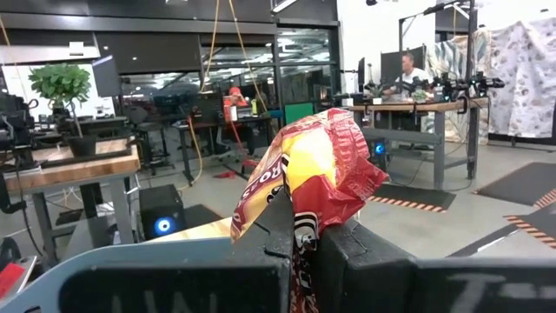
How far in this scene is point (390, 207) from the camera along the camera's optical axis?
2.411 metres

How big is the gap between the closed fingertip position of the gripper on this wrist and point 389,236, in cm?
206.8

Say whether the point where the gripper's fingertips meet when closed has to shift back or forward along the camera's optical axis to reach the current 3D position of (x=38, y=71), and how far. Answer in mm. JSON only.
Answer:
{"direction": "forward", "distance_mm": 1020}

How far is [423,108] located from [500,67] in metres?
2.288

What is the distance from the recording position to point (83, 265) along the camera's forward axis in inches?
9.44

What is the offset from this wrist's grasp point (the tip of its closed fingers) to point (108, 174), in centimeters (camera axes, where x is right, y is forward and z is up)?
(-70.3, 105.0, -6.5)

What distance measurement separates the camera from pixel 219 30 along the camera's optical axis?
15.547 feet

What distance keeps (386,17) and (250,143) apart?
10.032ft

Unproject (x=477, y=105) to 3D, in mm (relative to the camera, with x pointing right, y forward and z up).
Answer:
(1985, 2786, 477)

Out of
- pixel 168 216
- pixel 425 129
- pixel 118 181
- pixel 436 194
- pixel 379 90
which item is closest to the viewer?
pixel 118 181

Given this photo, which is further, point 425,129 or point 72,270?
point 425,129

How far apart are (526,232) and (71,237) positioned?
310.7 cm

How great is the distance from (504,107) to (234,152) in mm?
3995

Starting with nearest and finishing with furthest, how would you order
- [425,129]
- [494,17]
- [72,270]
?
[72,270]
[425,129]
[494,17]

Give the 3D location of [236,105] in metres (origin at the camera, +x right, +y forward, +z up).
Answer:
(-0.551, 3.907, 0.662)

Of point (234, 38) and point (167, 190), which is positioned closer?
point (167, 190)

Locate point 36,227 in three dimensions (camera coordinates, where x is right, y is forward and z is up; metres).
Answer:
(-1.626, 1.906, -0.498)

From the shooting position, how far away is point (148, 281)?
3.4cm

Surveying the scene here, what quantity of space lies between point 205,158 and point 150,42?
1.960m

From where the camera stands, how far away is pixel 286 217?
0.260ft

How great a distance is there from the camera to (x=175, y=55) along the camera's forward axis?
176.73 inches

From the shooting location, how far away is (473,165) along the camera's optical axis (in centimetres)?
285.7

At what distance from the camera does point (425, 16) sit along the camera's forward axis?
143.91 inches

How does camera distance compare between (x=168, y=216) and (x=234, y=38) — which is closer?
(x=168, y=216)

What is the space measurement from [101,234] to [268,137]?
2.952m

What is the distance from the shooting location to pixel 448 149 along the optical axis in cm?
322.7

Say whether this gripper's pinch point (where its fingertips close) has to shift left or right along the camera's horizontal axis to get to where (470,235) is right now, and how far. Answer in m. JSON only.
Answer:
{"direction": "right", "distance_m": 1.273}
